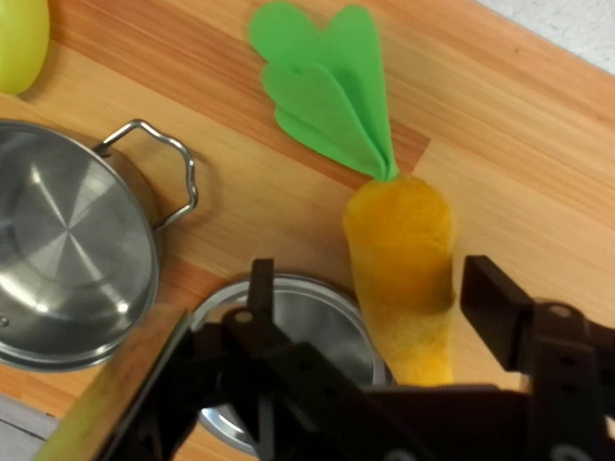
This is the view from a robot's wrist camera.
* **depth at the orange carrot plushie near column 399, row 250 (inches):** 6.3
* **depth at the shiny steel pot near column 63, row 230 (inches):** 7.9
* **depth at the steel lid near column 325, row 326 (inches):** 8.2
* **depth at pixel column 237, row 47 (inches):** 7.0
